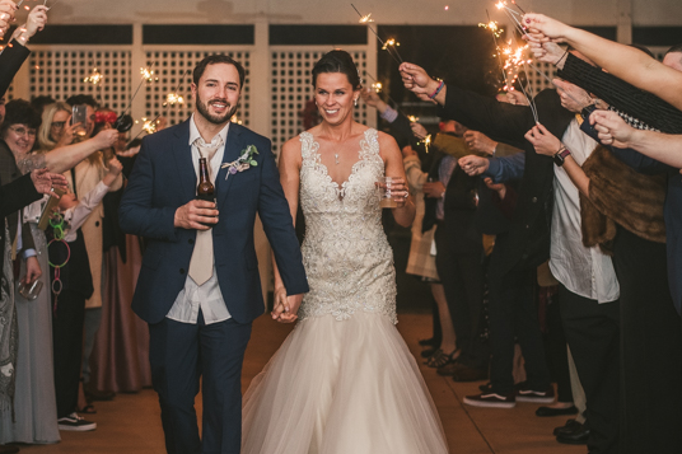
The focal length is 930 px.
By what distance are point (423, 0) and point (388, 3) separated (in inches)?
14.7

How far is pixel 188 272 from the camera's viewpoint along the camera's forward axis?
11.3 ft

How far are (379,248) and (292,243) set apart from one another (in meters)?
0.42

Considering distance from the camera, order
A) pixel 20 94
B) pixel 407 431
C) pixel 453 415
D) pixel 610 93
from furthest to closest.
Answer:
pixel 20 94 → pixel 453 415 → pixel 407 431 → pixel 610 93

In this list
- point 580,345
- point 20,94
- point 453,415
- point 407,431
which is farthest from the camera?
point 20,94

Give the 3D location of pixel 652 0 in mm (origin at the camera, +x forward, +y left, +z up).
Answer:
(10321, -3386, 2470)

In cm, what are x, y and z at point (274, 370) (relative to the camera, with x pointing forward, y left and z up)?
(372, 27, -57)

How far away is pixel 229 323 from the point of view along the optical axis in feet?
11.3

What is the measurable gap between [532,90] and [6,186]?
7605mm

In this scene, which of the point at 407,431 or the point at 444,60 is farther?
the point at 444,60

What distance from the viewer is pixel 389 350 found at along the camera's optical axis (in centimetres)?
359

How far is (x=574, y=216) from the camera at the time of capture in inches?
170

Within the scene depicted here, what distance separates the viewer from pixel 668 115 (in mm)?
2829

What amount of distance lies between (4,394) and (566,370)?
313 cm

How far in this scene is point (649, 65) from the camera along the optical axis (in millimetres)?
2607

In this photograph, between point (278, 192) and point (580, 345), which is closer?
point (278, 192)

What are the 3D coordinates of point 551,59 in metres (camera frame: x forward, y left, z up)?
(2.91, -0.65, 0.52)

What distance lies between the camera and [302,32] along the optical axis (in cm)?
1028

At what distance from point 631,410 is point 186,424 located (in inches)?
65.2

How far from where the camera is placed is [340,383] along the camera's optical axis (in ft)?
11.5

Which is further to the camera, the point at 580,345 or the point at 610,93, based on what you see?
the point at 580,345

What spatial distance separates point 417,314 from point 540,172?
5531 mm

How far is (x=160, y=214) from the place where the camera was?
339cm
